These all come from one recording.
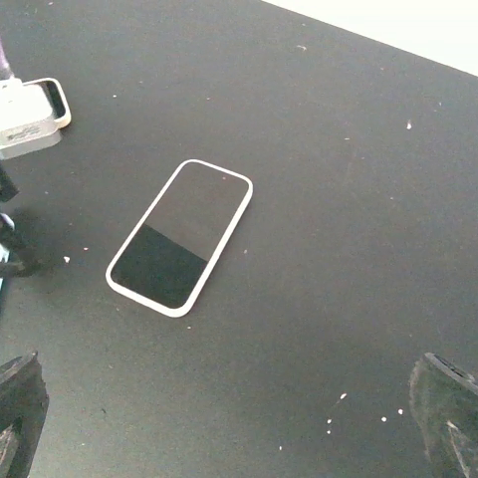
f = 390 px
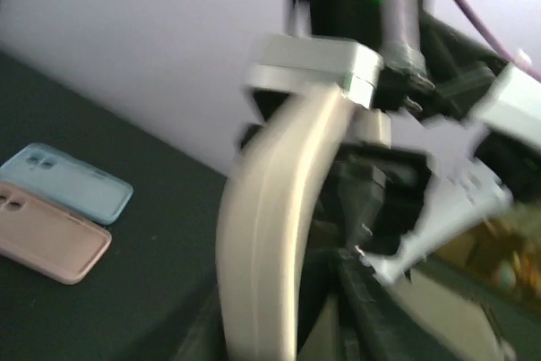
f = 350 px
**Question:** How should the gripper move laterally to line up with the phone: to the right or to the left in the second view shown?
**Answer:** left

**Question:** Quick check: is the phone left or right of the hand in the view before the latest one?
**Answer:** left

